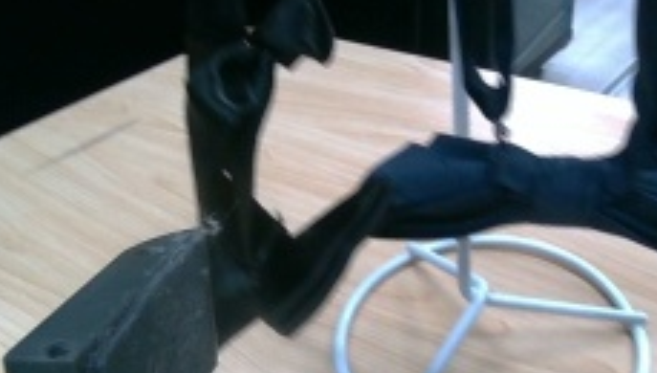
[INFO] point (592,24) observed depth: 87.2 in
[INFO] estimated 3D distance, point (400,55) to point (652,173): 16.3 in
[INFO] distance camera to point (512,162): 6.4 in
[INFO] extra camera distance point (55,205) compared to point (652,173): 10.4 in
[INFO] more distant: point (167,317) or point (400,55): point (400,55)
[INFO] point (334,311) distance from lens: 11.8 in
